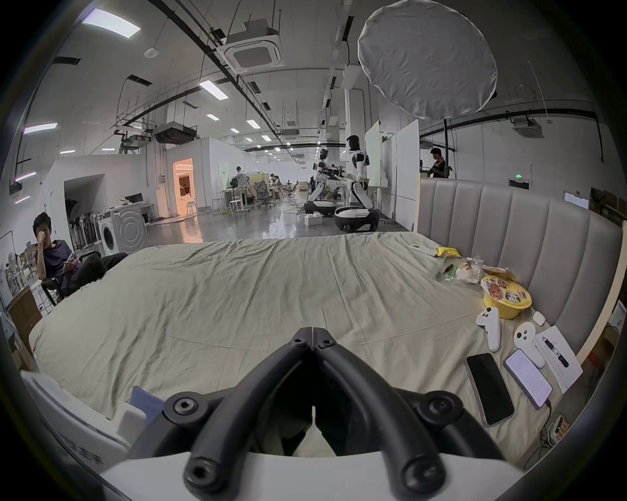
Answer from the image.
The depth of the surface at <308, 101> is 18.5 feet.
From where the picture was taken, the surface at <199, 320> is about 1.3 feet away.
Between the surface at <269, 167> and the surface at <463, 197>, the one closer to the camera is the surface at <463, 197>.
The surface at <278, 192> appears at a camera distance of 21.3 feet.
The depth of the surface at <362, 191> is 9.0 feet.
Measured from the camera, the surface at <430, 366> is 0.8 feet away.
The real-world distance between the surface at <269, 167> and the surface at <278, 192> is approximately 3.6 feet.
